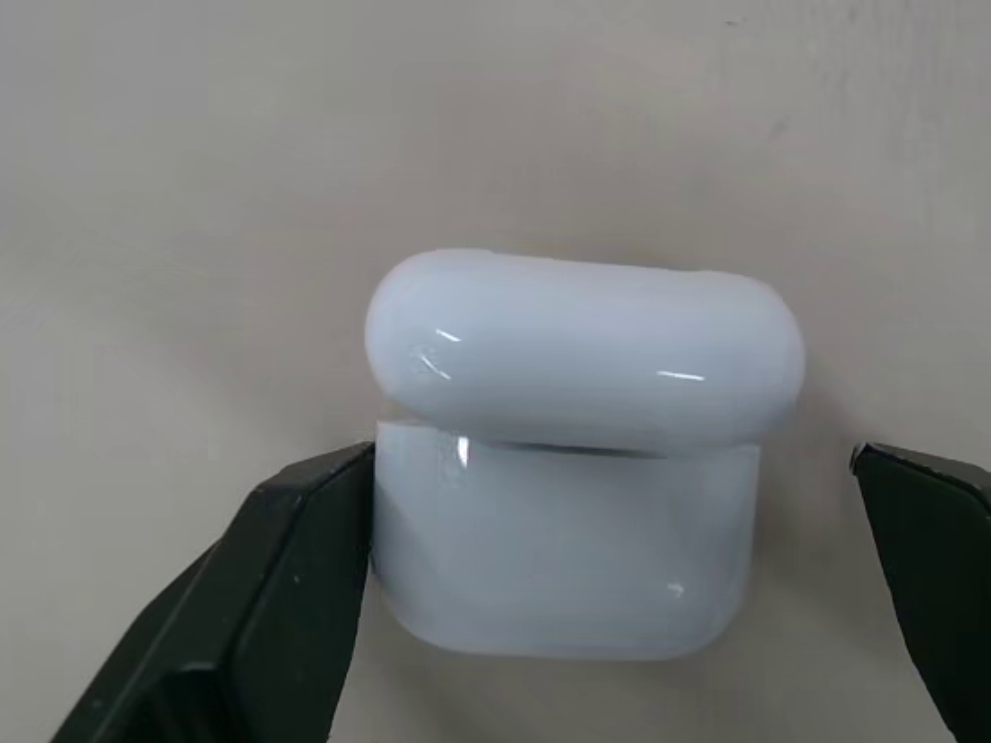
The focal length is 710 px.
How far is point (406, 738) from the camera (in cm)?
9.3
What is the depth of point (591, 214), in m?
0.099
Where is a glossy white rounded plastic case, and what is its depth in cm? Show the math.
Pixel: (580, 478)
Edges: (554, 657), (592, 264)
Size in the image = sqrt((592 - 554)**2 + (657 - 264)**2) = 395 px
Real size ~ 4.8 cm
Depth = focal length * real size / size in the image = 710 * 4.8 / 395 = 8.6 cm
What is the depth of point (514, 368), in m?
0.074
